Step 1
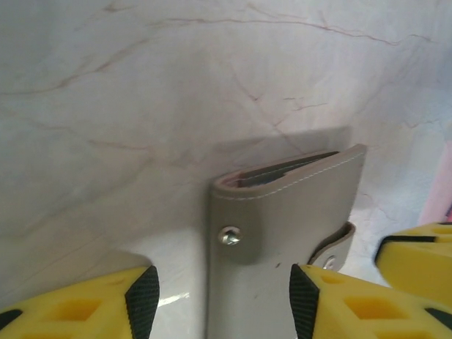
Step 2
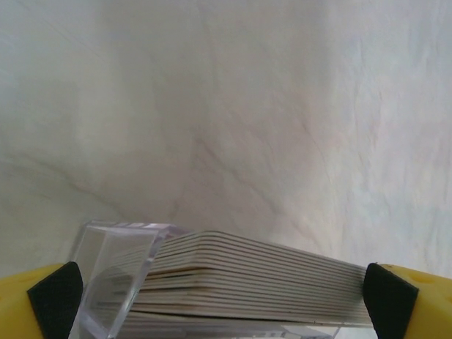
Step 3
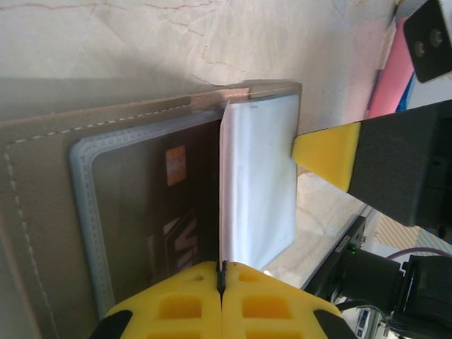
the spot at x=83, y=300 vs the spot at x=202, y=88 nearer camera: spot at x=83, y=300
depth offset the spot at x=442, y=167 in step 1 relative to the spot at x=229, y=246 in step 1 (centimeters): 17.7
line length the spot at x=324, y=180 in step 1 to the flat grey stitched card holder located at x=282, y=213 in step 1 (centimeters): 2.6
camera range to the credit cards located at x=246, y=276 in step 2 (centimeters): 7.8
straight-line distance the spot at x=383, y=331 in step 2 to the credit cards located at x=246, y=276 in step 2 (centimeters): 4.4
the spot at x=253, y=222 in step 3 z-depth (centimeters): 14.7
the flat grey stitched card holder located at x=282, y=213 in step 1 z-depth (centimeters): 9.8
